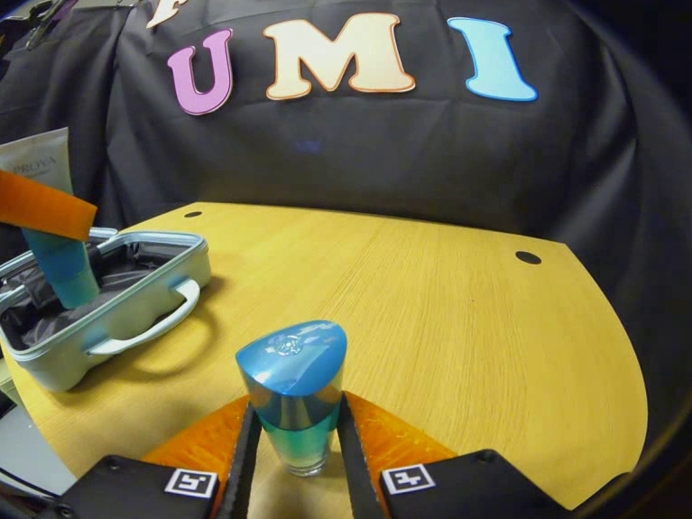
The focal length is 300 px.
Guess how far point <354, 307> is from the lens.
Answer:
368 mm
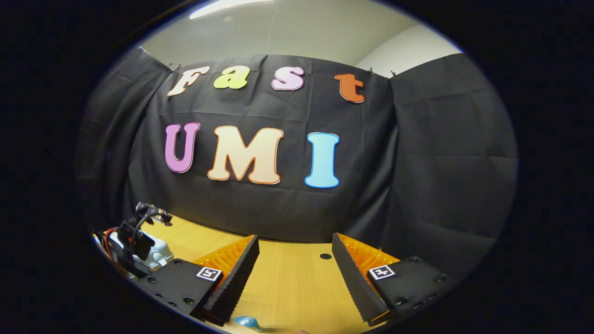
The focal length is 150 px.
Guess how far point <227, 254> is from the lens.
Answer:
101 mm
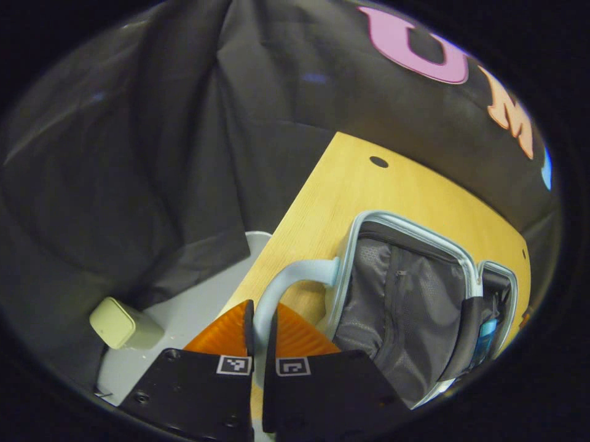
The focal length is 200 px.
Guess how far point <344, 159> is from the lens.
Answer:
437 mm
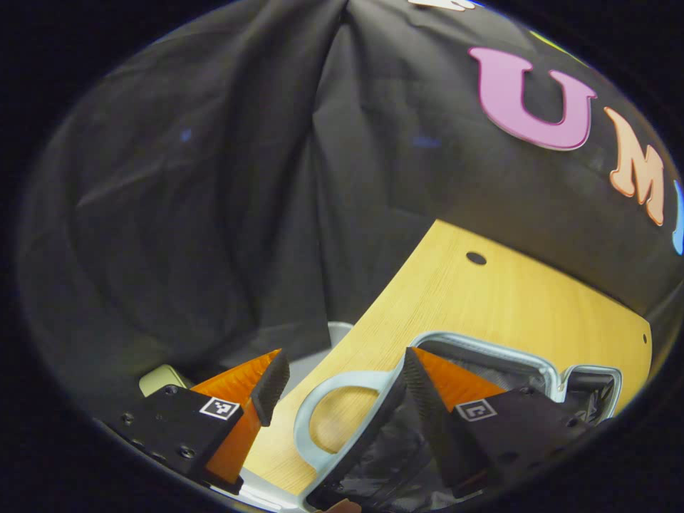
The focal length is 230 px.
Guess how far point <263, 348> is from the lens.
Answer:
754 mm
